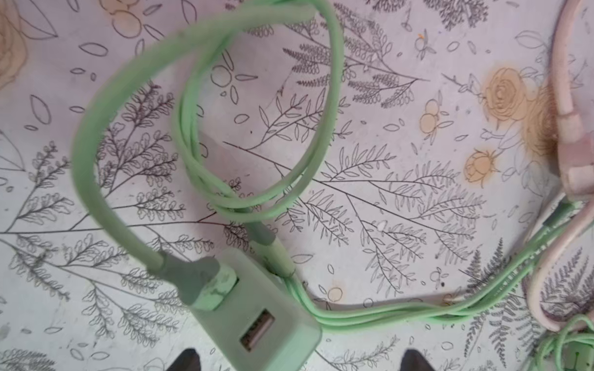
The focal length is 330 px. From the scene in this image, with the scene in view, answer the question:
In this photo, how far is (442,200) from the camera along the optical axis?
18.5 cm

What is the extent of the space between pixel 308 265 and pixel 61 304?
0.348 ft

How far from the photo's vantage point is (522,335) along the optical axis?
0.774 ft

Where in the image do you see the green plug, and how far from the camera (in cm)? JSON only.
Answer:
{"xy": [268, 329], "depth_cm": 11.5}

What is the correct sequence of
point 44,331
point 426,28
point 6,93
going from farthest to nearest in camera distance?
1. point 426,28
2. point 44,331
3. point 6,93

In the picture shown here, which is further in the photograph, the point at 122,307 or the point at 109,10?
the point at 122,307

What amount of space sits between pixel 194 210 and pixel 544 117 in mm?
207

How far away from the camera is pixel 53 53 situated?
11.6cm

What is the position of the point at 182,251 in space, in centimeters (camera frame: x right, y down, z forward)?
(-5.0, 2.7, 14.6)

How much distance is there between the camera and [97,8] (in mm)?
117

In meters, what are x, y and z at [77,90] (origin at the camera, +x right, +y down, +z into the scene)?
(-0.080, -0.032, 0.121)

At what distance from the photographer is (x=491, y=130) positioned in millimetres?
184

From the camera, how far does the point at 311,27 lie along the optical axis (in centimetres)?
14.1

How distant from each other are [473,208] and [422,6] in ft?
0.360

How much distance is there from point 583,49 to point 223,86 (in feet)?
0.701

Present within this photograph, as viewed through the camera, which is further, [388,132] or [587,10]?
[587,10]

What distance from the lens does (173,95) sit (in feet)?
0.429

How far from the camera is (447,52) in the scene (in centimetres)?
16.4
